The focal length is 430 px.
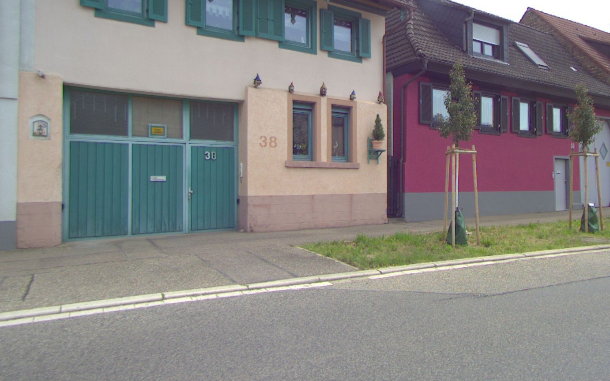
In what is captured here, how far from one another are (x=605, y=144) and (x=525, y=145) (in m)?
6.29

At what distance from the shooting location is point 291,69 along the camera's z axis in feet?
35.2

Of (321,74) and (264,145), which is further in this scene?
(321,74)

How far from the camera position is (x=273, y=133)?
10305 mm

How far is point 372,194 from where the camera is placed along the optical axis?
38.9ft

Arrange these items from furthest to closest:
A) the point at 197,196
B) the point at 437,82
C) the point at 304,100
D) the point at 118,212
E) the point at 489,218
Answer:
the point at 437,82, the point at 489,218, the point at 304,100, the point at 197,196, the point at 118,212

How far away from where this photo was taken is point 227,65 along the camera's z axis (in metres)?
9.88

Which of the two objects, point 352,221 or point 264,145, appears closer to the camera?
point 264,145

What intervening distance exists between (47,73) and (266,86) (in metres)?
4.43

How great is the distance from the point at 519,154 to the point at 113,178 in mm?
13028

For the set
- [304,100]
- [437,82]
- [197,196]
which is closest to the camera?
[197,196]

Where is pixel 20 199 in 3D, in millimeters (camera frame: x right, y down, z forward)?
(-5034, 154, 7920)

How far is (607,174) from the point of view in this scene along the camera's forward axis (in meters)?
18.7

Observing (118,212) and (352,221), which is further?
(352,221)

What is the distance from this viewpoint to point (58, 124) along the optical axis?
8.18 meters

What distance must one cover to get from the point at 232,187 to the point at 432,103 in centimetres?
856

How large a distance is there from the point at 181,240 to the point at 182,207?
5.35ft

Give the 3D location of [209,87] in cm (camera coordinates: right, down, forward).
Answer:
(-211, -220, 969)

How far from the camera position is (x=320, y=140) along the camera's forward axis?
10988mm

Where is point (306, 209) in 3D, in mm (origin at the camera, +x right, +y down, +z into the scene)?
(49, 440, 10838)

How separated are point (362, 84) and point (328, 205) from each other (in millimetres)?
3417

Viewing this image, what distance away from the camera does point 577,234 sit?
923cm

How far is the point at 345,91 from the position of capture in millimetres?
11612
